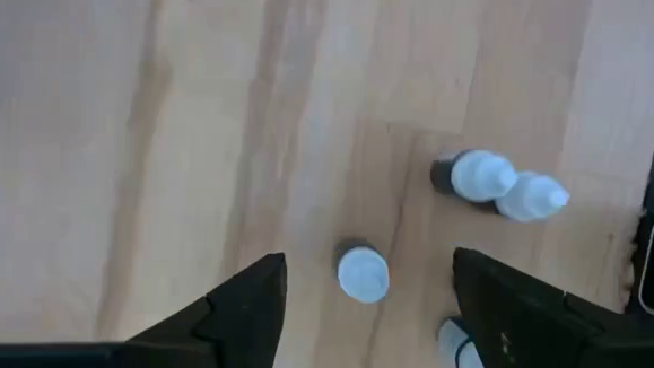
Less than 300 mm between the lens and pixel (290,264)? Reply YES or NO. YES
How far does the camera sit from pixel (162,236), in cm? 15.7 cm
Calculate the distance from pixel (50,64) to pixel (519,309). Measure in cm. 18.9 cm
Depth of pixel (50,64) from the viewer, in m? 0.154 m
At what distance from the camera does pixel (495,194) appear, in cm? 12.0 cm
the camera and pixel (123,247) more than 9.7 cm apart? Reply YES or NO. YES
